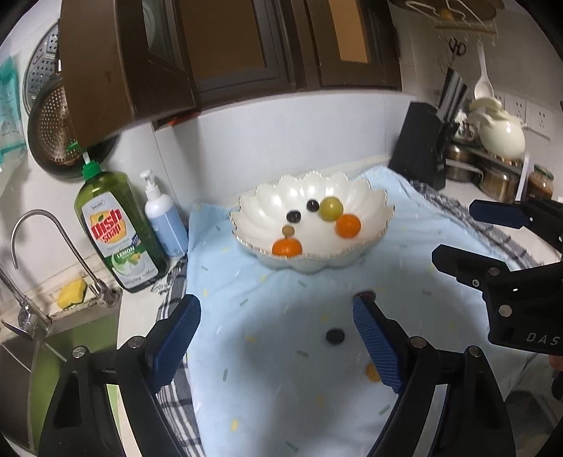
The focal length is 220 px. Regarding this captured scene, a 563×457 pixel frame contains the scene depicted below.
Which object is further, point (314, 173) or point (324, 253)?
point (314, 173)

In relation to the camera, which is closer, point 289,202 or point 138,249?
point 138,249

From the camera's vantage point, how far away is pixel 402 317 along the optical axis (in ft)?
0.81

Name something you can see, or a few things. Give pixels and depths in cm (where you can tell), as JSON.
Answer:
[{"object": "teapot", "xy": [501, 131]}, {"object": "pan", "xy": [50, 131]}, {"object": "white counter", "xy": [456, 190], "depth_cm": 49.7}]

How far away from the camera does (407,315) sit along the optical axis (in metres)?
0.25

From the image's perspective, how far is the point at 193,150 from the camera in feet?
1.32

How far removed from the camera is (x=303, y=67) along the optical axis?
1.524 feet

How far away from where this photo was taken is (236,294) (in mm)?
324

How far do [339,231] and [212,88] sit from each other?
466 mm

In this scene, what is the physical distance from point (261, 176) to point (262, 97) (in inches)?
7.63

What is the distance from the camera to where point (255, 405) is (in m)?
0.18

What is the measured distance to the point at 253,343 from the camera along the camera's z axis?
0.825 ft

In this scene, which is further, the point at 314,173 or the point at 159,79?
the point at 314,173

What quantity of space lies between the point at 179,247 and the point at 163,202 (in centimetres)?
9.6

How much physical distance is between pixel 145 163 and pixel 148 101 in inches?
10.99

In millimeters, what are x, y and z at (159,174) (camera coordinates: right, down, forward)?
(-242, -111, 391)

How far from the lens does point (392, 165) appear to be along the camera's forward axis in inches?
23.18

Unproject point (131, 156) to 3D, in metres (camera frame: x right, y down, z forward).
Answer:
(-0.289, -0.143, 0.345)
